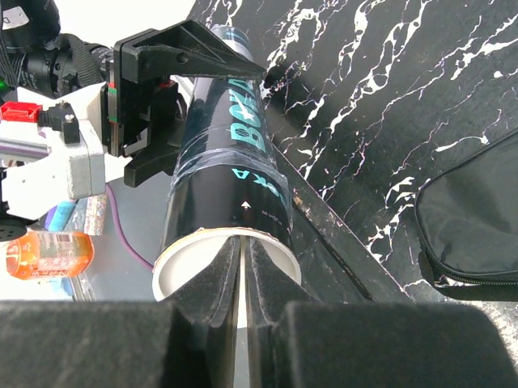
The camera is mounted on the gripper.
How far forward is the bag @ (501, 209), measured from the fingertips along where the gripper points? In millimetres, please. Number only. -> 96
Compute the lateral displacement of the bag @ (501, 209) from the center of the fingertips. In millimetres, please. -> right 211
